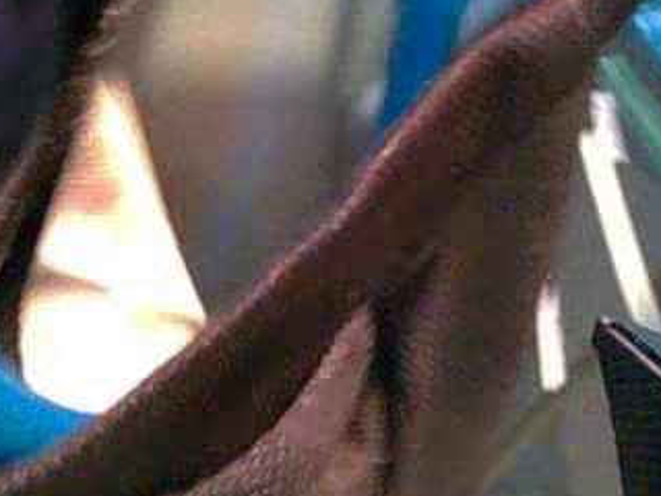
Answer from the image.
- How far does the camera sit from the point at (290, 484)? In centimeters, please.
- approx. 9.3 cm
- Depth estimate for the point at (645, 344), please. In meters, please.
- approx. 0.094 m
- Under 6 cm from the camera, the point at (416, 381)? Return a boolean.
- false
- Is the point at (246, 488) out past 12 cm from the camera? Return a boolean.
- false
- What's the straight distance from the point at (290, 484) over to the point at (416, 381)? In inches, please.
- approx. 1.1 in
